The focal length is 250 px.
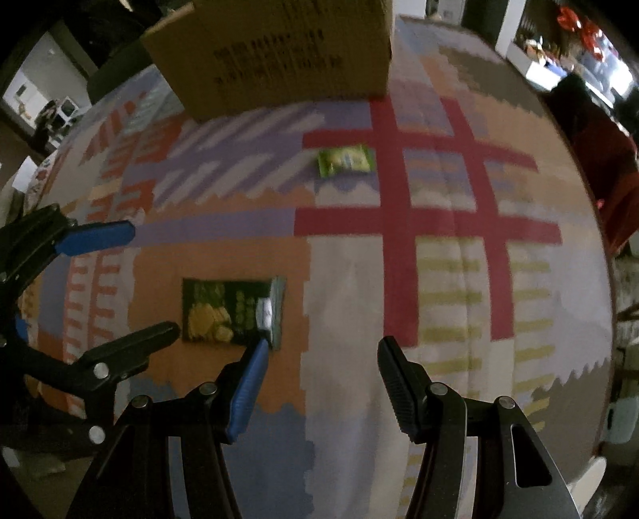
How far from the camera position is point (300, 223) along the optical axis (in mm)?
189

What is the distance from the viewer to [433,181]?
18.6cm

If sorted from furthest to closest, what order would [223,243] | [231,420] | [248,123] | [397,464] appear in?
1. [248,123]
2. [223,243]
3. [397,464]
4. [231,420]

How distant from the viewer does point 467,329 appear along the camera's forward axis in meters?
0.157

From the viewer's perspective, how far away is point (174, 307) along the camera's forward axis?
7.31 inches

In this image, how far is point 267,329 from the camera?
0.161 metres

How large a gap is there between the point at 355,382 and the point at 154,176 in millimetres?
304

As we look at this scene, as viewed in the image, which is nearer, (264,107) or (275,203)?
(275,203)

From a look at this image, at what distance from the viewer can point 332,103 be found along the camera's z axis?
0.723ft

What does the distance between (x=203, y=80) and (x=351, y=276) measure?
9.84 inches

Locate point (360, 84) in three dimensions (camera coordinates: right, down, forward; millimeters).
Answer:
(38, -196, 195)

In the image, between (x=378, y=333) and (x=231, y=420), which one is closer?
(x=231, y=420)

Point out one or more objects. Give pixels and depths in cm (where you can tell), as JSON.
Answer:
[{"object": "red chair", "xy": [599, 132]}, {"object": "patterned tablecloth", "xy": [439, 279], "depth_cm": 16.8}, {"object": "box", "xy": [279, 55]}]

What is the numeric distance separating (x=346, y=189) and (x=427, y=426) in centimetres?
17.6

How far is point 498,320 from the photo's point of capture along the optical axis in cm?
15.5

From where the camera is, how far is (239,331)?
16.3 cm

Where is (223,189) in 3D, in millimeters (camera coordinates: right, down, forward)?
(-94, -80, 207)

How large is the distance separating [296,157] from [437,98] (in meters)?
0.188
